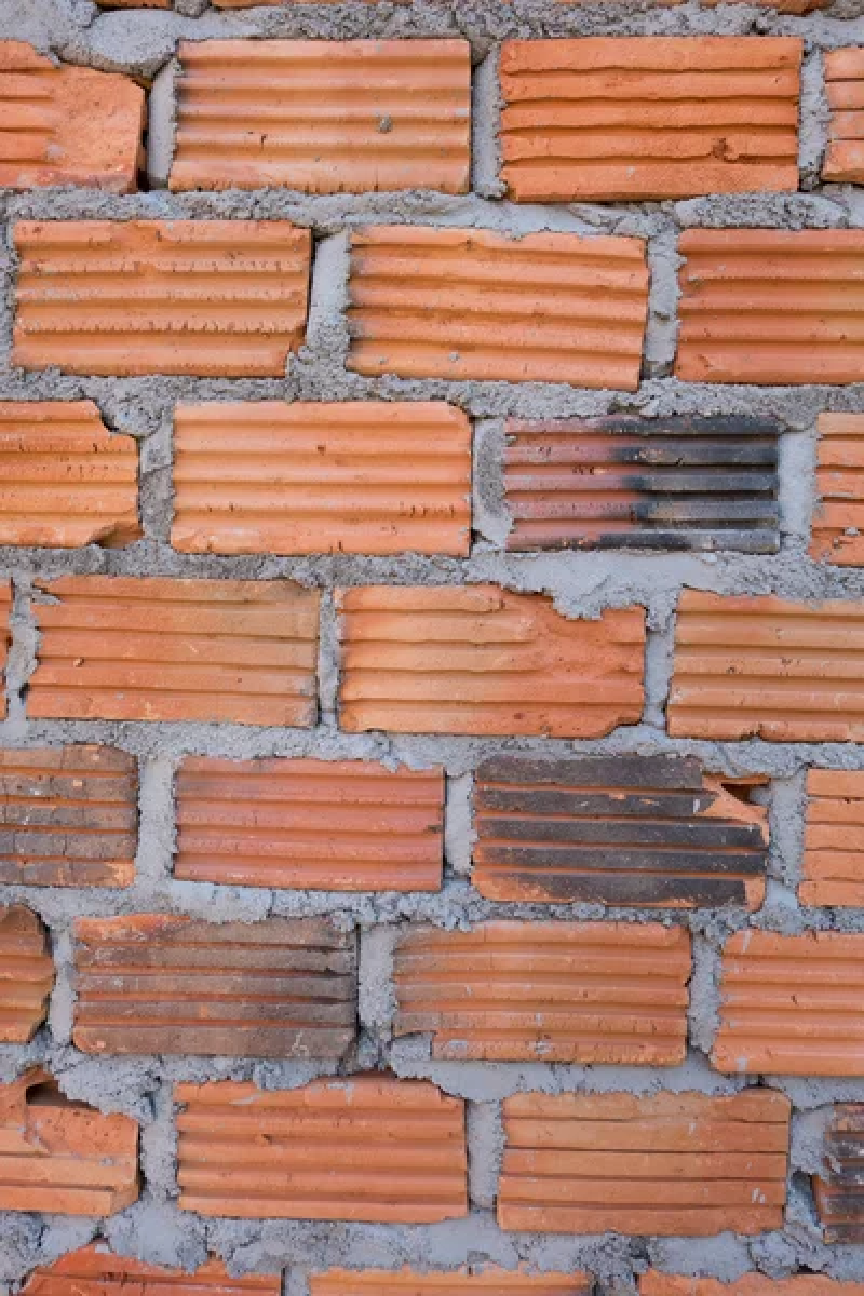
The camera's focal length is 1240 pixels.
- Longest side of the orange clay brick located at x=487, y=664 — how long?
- 6.2 inches
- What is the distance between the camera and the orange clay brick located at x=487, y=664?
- 25.9 inches
